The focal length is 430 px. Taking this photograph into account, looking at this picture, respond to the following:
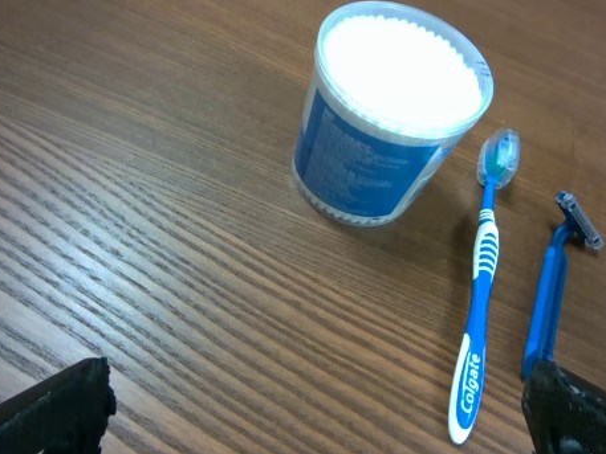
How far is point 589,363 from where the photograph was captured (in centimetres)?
21.9

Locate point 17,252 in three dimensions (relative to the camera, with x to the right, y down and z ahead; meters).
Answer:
(-0.129, 0.011, 0.199)

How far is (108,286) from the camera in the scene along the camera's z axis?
0.198 meters

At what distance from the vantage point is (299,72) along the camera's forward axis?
29.5 centimetres

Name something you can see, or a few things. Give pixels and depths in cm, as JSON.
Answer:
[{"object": "razor", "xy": [548, 301], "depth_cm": 22.9}, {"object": "toothbrush", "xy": [478, 301], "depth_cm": 21.8}]

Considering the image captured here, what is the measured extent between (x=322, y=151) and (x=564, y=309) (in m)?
0.163

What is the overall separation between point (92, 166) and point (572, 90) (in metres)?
0.360

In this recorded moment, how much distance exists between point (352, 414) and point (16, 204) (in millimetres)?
186

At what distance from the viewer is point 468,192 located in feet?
0.871

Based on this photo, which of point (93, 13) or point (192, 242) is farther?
point (93, 13)

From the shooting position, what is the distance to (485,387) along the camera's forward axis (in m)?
0.203

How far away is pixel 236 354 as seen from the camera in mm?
192

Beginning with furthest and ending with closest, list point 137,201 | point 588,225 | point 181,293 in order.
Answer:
point 588,225
point 137,201
point 181,293

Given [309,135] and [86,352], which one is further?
[309,135]

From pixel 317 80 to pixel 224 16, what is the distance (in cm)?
16.7

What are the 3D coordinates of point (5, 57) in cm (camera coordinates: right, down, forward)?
(-17.3, -9.9, 25.6)

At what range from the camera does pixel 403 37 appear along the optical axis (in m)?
0.199

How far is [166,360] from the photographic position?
0.610 feet
